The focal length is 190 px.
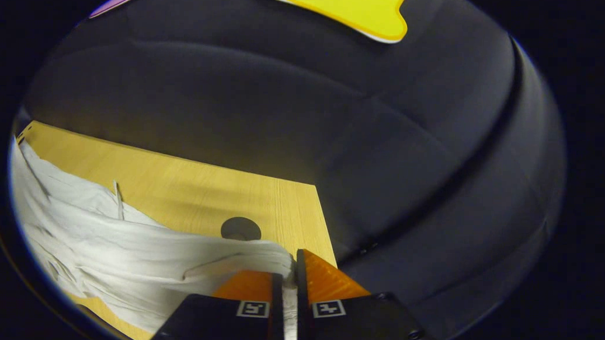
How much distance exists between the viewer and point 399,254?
35.4 cm

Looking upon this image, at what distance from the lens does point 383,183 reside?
1.198ft

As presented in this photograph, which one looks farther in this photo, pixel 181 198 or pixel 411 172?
pixel 411 172

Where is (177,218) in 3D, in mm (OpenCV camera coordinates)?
(-172, 78, 208)

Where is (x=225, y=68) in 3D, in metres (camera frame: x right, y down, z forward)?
(-0.084, -0.130, 0.168)

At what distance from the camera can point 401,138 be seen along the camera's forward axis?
27.3cm

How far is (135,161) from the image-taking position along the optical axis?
0.23m

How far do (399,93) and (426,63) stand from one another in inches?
2.74

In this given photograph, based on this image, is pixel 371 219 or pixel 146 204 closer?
pixel 146 204

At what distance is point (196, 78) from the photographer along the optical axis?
0.17 meters

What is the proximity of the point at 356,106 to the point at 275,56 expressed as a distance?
0.405 ft

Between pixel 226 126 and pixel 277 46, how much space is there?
13.9cm

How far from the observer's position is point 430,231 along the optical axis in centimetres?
32.1

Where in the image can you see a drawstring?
[118, 199]

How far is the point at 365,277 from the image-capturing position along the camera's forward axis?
1.262 feet

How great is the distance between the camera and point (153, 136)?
0.23 meters

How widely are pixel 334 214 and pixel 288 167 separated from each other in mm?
192

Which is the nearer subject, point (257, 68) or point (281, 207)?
point (257, 68)
